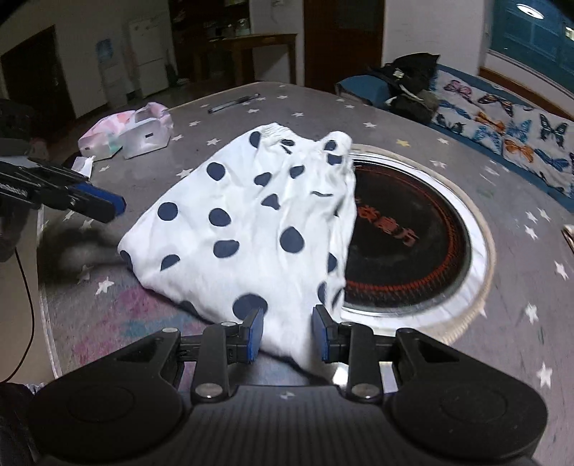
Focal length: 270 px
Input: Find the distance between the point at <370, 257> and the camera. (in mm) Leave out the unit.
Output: 237
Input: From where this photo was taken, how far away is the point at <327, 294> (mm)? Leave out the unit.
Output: 182
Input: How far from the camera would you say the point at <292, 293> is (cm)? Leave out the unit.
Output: 17.5
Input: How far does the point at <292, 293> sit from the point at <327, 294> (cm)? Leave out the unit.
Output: 2.5
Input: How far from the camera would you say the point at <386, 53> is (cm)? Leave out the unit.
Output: 159.6
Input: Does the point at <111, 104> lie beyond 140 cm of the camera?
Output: yes
